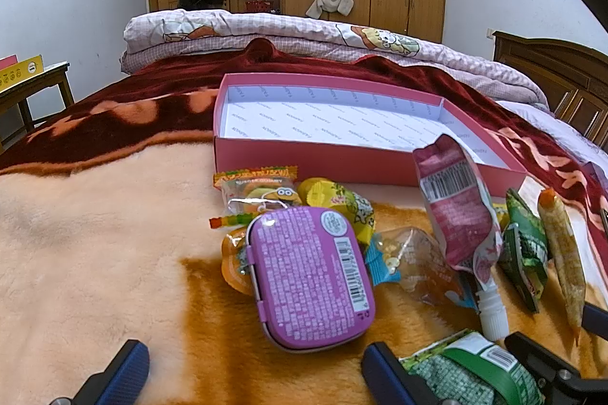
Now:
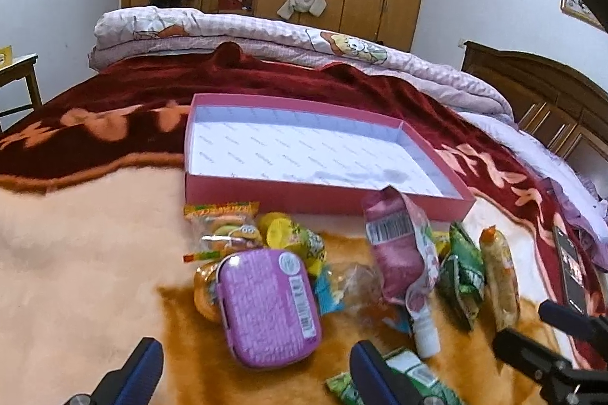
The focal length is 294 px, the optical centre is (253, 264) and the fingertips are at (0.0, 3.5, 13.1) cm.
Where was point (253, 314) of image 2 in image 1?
[292, 280]
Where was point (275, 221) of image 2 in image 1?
[316, 184]
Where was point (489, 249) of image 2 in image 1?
[550, 215]
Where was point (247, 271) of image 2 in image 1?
[283, 229]
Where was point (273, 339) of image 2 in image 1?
[316, 312]
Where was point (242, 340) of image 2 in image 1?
[277, 312]
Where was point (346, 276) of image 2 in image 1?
[400, 242]
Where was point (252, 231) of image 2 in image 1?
[289, 193]
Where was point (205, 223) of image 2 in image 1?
[236, 187]
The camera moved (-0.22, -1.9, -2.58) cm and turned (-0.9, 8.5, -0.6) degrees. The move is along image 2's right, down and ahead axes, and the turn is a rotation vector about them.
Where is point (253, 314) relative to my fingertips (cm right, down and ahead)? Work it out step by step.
Match in image 1: (292, 280)
Lens distortion: small
Corrected for the turn = (292, 280) rotated by (0.9, -8.5, 0.6) degrees = (248, 275)
Parallax in y = 275 - 314 = -39 px
Pixels from centre = 275 - 264 = 11 px
Depth = (focal length * move down - pixels from centre * move ahead) / parallax = (294 * (-1.9) - 11 * (-2.58)) / (-39) = (-558.6 - (-28.38)) / (-39) = -530.22 / (-39) = 13.6 cm
Right of the camera = (x - centre x) * depth / focal length = (253 - 253) * 13.6 / 294 = 0.0 cm
Down from the camera = (y - centre y) * depth / focal length = (314 - 264) * 13.6 / 294 = 2.3 cm
From the fingertips = (right, down, depth) - fingertips = (0.0, 2.3, 13.6) - (0.0, 3.5, 13.1) = (0.0, -1.2, 0.5) cm
Is that point where the fingertips would close? maybe
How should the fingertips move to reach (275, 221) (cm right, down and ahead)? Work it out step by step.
Match in image 1: (316, 184)
Lens distortion: small
Corrected for the turn = (316, 184) rotated by (0.9, -8.5, 0.6) degrees = (272, 181)
Parallax in y = 181 - 221 = -40 px
Pixels from centre = 181 - 264 = -83 px
Depth = (focal length * move down - pixels from centre * move ahead) / parallax = (294 * (-1.9) - (-83) * (-2.58)) / (-40) = (-558.6 - 214.14) / (-40) = -772.74 / (-40) = 19.3 cm
Right of the camera = (x - centre x) * depth / focal length = (275 - 253) * 19.3 / 294 = 1.4 cm
Down from the camera = (y - centre y) * depth / focal length = (221 - 264) * 19.3 / 294 = -2.8 cm
From the fingertips = (right, down, depth) - fingertips = (1.4, -2.8, 19.3) - (0.0, 3.5, 13.1) = (1.4, -6.3, 6.2) cm
Is that point where the fingertips would close? no
